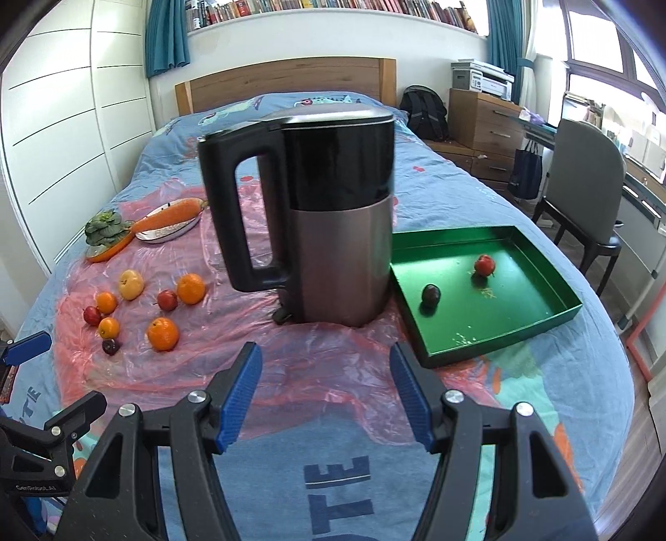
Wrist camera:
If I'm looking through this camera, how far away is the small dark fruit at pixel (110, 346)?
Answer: 269 mm.
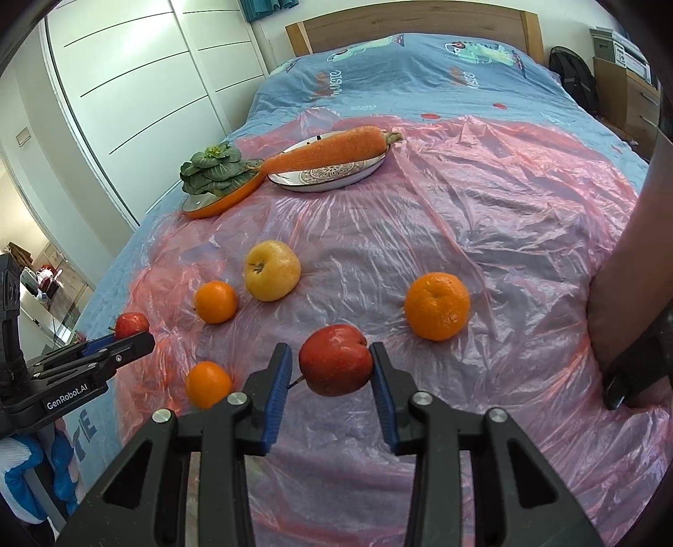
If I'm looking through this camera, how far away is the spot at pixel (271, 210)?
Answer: 305 mm.
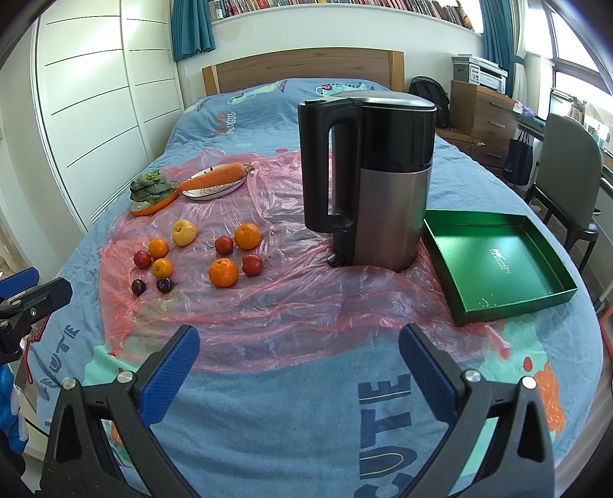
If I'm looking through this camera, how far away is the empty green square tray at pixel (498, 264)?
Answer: 297 mm.
